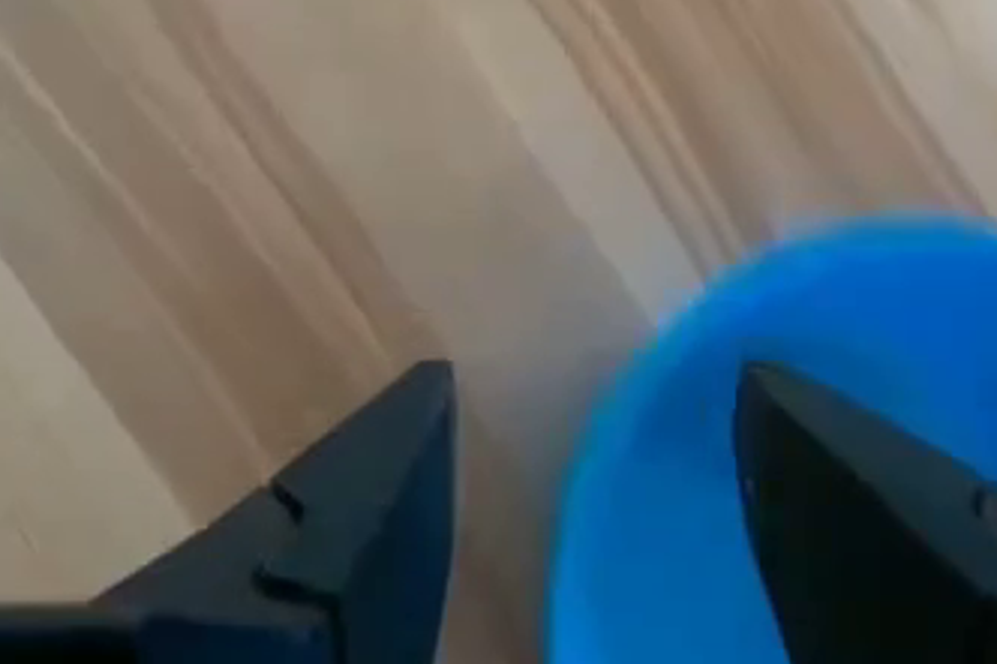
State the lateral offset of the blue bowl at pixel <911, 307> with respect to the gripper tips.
5.5 cm to the right.
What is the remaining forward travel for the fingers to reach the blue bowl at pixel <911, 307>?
About 4.9 cm.
